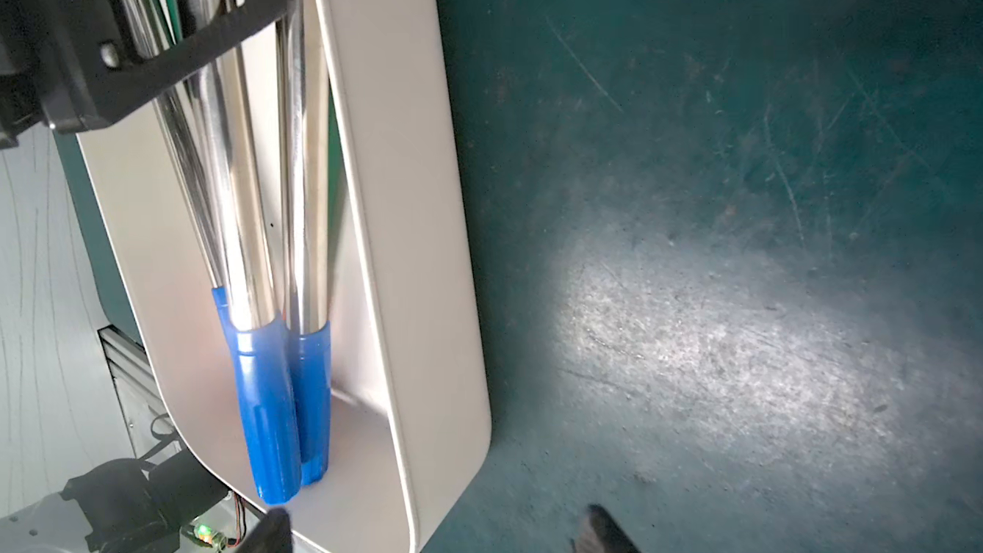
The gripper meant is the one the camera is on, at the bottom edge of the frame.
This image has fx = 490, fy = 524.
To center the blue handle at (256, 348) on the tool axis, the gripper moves 8.7 centimeters left and 6.3 centimeters down.
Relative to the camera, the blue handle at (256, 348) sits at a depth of 25.2 centimeters.
